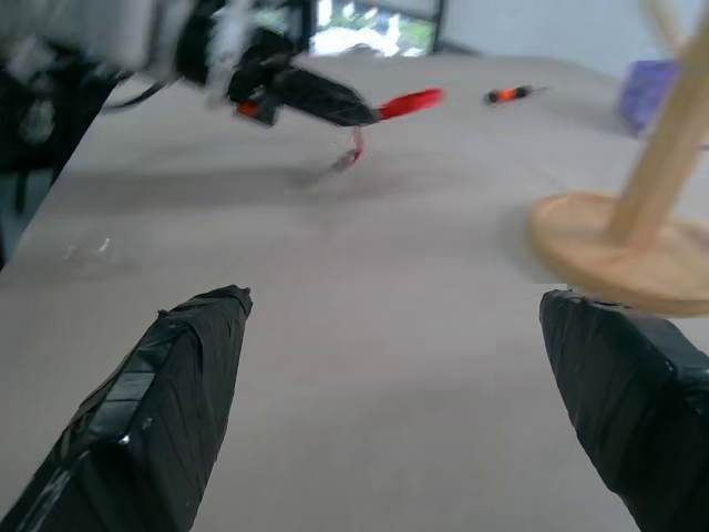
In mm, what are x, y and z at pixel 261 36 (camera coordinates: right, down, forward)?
(-54, -142, 269)

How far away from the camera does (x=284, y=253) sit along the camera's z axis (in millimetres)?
256

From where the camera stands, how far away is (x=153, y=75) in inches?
10.32

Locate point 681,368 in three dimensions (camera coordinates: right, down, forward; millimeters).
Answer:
(46, 14, 60)

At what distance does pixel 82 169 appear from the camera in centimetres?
32.8

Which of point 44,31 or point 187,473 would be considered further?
point 44,31

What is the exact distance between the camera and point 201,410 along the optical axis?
2.83 inches

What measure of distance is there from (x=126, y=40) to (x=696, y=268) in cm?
34.1

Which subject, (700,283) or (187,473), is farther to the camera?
(700,283)

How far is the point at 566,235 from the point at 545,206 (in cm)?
3.1

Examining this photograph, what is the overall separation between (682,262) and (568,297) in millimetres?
212

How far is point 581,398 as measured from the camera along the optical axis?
3.20 inches

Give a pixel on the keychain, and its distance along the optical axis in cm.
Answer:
(409, 102), 30.2 cm

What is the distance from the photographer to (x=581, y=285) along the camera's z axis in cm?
25.0

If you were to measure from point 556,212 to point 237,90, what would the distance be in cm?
22.3

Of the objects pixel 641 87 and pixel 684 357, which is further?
pixel 641 87

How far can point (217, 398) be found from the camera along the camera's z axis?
80 mm

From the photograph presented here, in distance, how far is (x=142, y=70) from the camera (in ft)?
0.843
